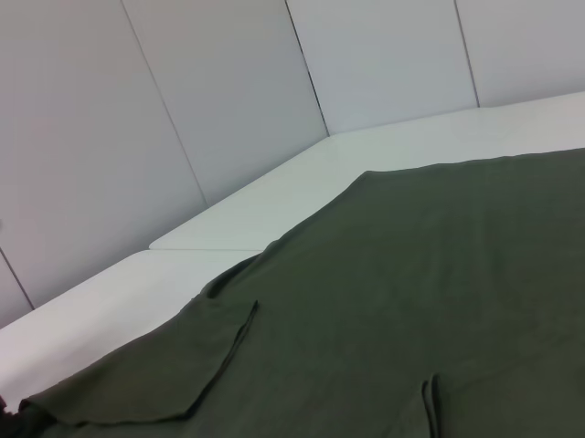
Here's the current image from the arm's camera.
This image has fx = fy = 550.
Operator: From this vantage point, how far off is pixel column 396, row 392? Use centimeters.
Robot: 38.6 centimeters.
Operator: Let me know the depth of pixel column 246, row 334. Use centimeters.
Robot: 54.5 centimeters.
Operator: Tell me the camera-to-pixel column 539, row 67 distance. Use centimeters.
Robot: 98.7 centimeters.
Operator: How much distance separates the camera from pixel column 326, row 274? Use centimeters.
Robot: 61.2 centimeters.
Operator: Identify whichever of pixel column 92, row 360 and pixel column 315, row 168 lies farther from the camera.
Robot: Pixel column 315, row 168.
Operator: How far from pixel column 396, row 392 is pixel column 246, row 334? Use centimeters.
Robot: 19.9 centimeters.
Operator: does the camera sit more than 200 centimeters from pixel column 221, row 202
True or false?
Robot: False.
